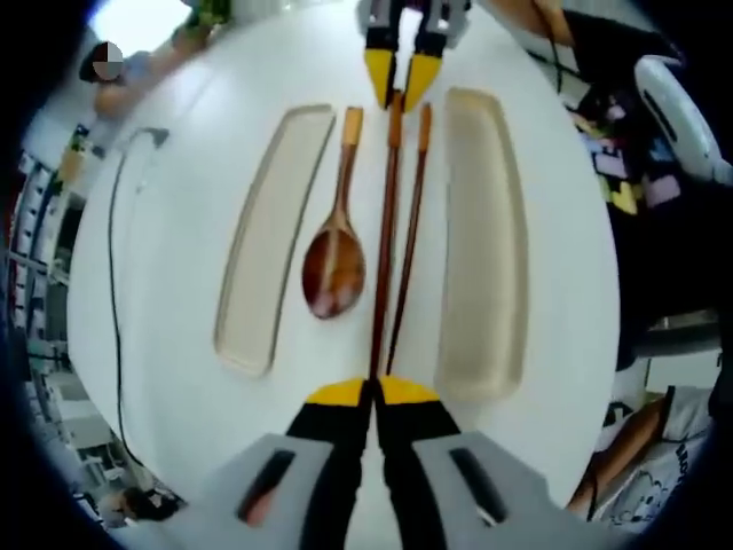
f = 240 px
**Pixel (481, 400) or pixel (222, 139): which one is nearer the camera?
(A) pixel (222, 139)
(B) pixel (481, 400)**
B

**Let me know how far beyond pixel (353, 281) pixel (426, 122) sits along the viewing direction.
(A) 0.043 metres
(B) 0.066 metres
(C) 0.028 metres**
C

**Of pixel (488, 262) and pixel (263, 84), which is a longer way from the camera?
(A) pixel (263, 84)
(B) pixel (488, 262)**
A

